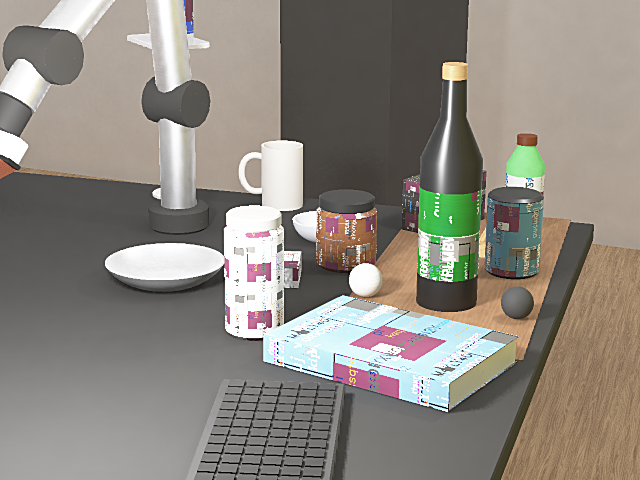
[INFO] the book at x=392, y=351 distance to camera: 1.4 m.
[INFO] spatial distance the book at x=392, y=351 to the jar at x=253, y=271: 0.2 m.
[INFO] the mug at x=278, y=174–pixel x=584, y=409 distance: 1.4 m.
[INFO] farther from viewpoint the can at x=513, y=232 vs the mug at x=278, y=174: The mug.
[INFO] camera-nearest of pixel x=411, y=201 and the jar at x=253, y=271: The jar at x=253, y=271.
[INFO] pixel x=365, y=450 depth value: 1.2 m.
